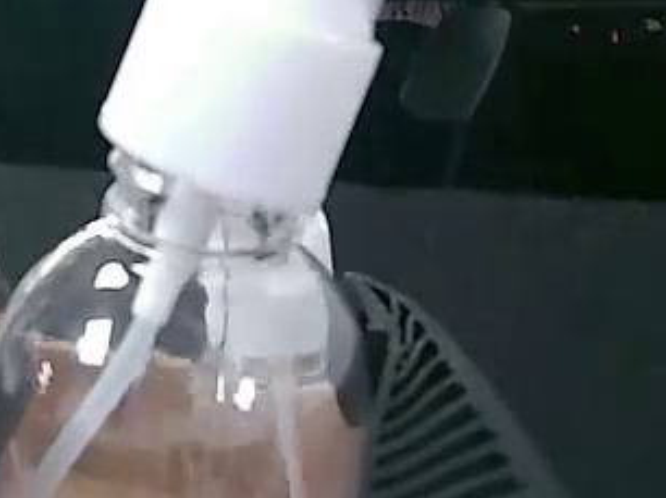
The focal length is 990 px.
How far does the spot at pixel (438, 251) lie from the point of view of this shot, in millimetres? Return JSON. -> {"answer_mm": 376}
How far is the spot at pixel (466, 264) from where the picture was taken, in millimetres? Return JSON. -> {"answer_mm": 368}
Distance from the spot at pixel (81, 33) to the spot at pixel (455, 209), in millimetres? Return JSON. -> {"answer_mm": 333}
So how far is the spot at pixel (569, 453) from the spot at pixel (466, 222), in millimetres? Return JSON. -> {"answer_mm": 123}
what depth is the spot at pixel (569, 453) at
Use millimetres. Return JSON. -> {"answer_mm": 289}
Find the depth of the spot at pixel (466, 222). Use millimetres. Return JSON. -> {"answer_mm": 392}
